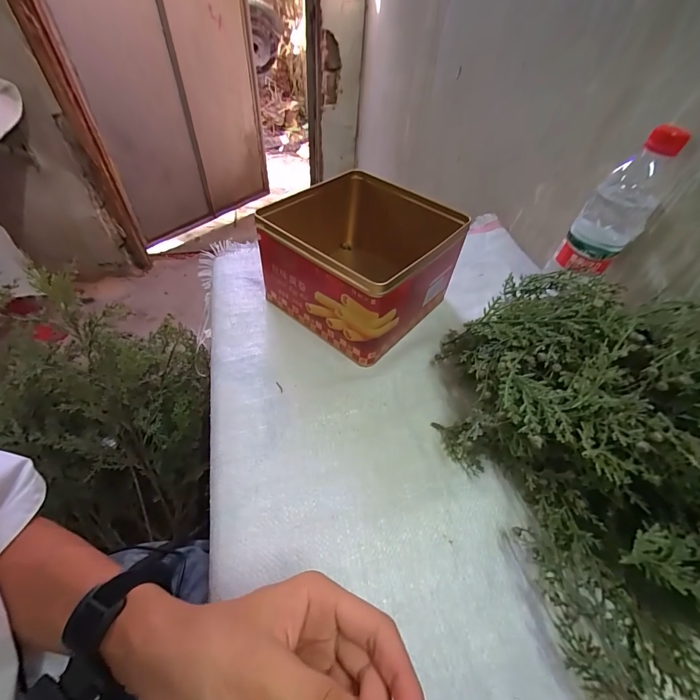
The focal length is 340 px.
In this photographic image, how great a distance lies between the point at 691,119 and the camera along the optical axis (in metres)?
0.343

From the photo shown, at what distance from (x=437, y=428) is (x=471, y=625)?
0.157 m

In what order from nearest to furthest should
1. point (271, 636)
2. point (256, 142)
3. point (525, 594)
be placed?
point (271, 636) → point (525, 594) → point (256, 142)

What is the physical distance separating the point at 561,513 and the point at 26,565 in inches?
16.18

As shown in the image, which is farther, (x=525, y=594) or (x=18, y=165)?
(x=18, y=165)

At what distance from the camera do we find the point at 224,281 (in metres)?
0.490

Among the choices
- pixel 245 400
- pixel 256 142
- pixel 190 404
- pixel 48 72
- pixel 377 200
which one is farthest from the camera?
pixel 256 142

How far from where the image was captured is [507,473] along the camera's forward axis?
32.3cm

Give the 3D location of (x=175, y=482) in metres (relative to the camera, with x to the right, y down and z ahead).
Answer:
(-0.344, 0.262, 0.680)

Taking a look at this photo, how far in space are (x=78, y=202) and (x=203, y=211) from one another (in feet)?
2.043

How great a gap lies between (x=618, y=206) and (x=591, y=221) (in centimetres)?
3.2

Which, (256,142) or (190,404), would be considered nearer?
(190,404)

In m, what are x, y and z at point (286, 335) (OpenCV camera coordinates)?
(-0.080, -0.018, 0.432)

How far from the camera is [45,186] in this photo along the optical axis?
4.223 feet

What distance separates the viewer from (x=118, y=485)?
2.225 feet

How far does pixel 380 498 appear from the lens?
30.3 centimetres

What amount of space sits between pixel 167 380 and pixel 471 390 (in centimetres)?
59.5

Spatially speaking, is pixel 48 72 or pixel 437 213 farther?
pixel 48 72

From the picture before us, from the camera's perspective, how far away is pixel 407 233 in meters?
0.488

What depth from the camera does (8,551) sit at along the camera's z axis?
26.4cm

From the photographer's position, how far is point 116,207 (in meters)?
1.460

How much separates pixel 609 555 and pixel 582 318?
179 millimetres

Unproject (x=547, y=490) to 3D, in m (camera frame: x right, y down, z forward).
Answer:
(0.163, 0.116, 0.284)
